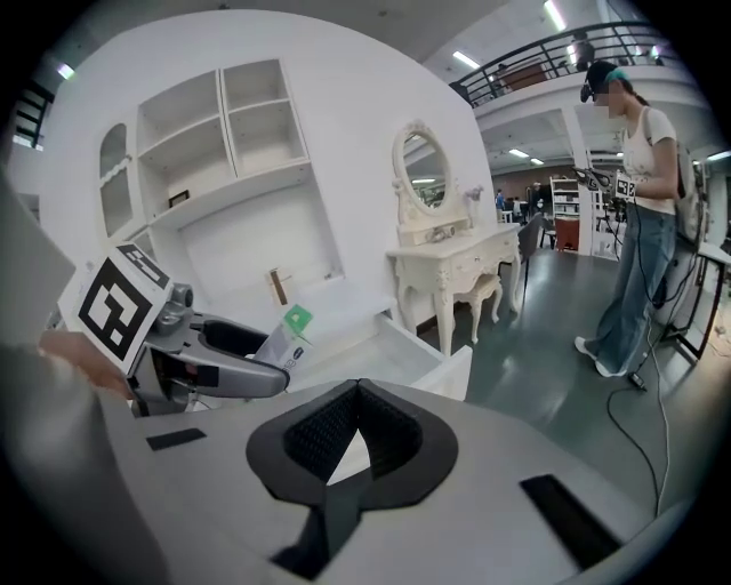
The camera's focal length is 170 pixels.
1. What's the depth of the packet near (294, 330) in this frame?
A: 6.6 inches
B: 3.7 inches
A: 6.6 inches
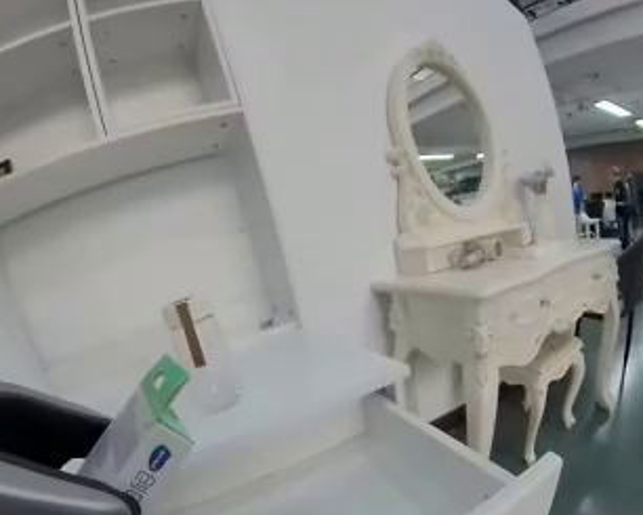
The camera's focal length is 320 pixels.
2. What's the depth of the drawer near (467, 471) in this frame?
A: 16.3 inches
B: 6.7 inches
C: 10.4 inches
C: 10.4 inches
